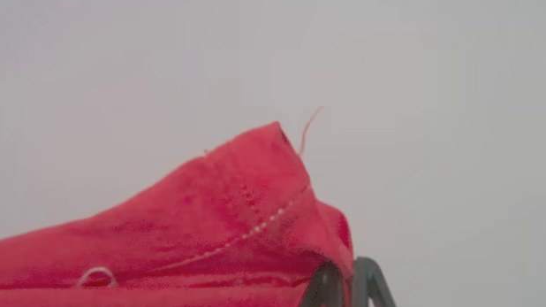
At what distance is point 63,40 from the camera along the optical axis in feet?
1.012

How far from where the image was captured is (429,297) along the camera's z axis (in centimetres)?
34.1

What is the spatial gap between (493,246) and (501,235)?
1.1cm

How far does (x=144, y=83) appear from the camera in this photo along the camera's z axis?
0.309 m

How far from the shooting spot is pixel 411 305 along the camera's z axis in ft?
1.134

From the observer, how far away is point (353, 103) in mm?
300

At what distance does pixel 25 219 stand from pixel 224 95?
17.7cm

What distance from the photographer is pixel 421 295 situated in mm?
341

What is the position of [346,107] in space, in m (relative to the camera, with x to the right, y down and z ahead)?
(0.050, -0.031, 0.300)

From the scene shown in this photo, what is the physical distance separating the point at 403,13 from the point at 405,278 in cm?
20.4

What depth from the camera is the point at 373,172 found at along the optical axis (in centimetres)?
30.7

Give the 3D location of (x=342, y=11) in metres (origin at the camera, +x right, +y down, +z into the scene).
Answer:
(0.050, -0.100, 0.318)

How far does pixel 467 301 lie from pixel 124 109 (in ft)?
0.990

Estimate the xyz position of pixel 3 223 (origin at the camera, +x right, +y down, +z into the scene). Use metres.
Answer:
(-0.196, 0.052, 0.347)

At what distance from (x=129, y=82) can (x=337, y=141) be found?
142 millimetres

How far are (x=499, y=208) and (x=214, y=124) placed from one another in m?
0.218

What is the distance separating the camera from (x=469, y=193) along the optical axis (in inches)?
12.07

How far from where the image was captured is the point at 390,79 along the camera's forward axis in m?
0.308
